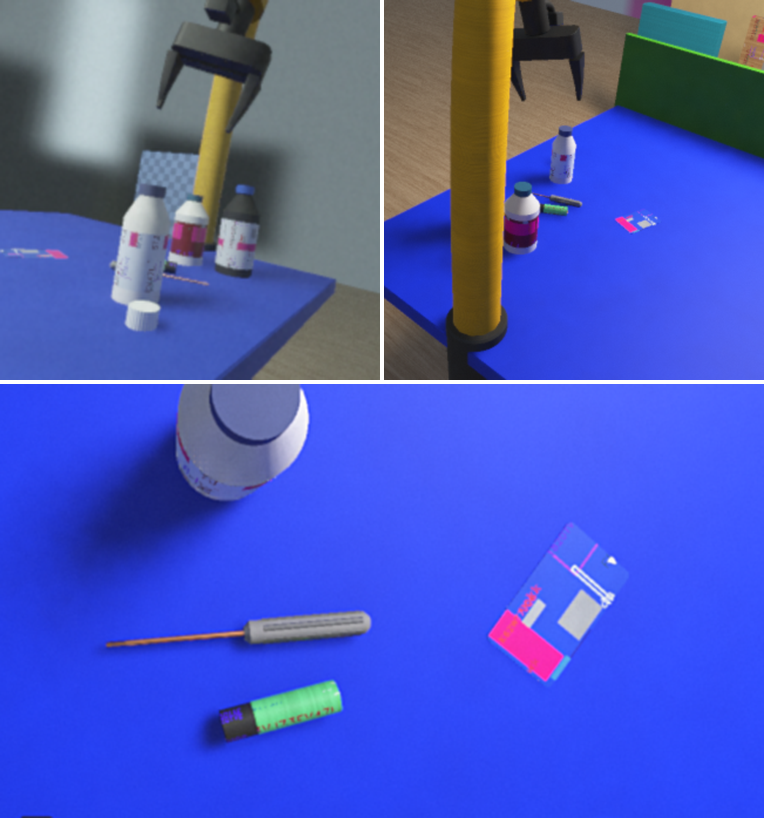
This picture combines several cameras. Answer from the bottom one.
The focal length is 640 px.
From where the picture was taken, the card at (558, 604) is about 39.9 cm away.
Measured in 3D, the distance from the card at (558, 604) to the screwdriver at (277, 630) is 17.3 cm.
Between the battery at (281, 712) and the bottle at (239, 421), the one that lies farther from the camera is the battery.
The camera is separated from the screwdriver at (277, 630) by 33.3 cm.
Taking depth into account, the battery at (281, 712) and the bottle at (239, 421) are 16.9 cm apart.
